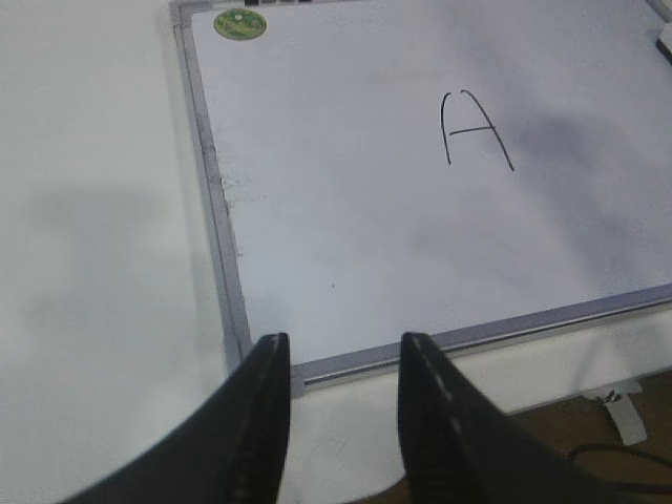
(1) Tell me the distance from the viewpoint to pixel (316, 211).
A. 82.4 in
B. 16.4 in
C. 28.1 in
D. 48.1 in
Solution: B
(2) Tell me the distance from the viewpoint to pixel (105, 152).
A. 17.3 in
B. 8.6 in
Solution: A
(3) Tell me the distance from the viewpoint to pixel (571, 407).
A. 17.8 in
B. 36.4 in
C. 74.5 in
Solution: A
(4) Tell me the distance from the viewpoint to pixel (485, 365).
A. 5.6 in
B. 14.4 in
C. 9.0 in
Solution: B
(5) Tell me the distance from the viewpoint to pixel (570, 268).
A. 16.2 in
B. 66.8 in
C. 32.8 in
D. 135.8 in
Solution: A
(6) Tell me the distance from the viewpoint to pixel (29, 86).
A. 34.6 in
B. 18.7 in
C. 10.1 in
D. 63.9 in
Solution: B
